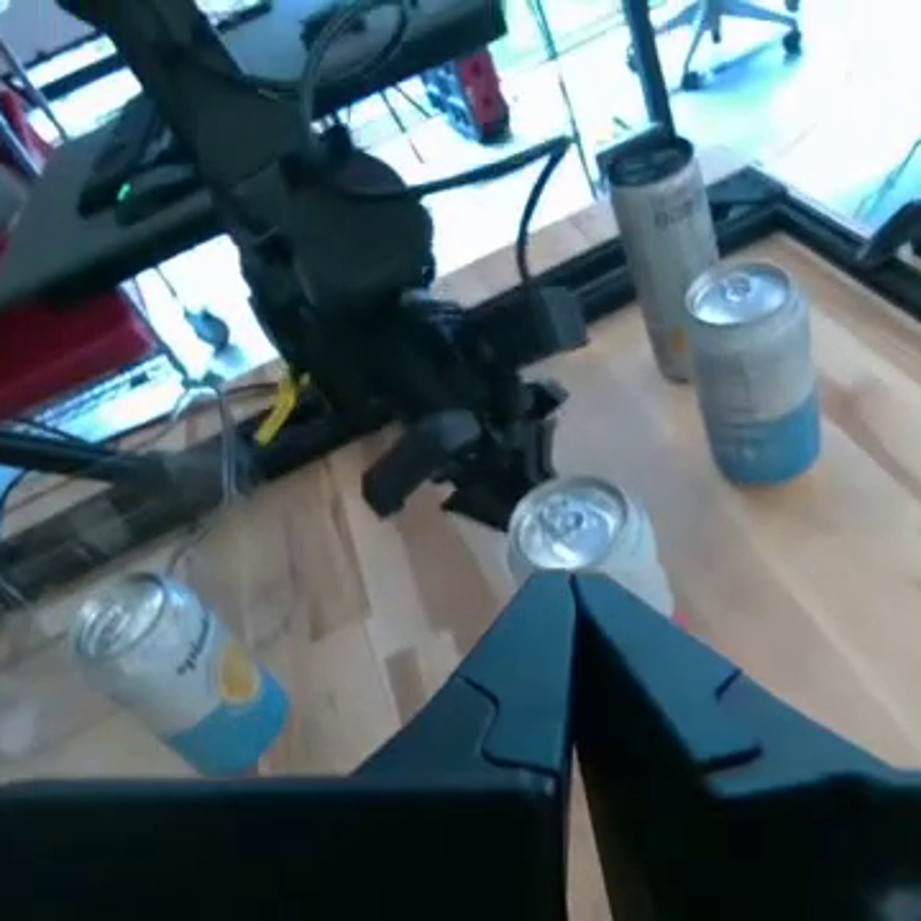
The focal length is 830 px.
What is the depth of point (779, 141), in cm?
252.2
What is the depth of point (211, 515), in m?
0.67
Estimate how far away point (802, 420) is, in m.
0.46
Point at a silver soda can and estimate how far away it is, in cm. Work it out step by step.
Location: (656, 188)
Opposite edges: (629, 268), (714, 248)
Apparent size = √((714 - 629)² + (268 - 248)²) = 87 px
Real size ≈ 5.3 cm
Depth = focal length · real size / apparent size = 830 · 5.3 / 87 = 50.6 cm
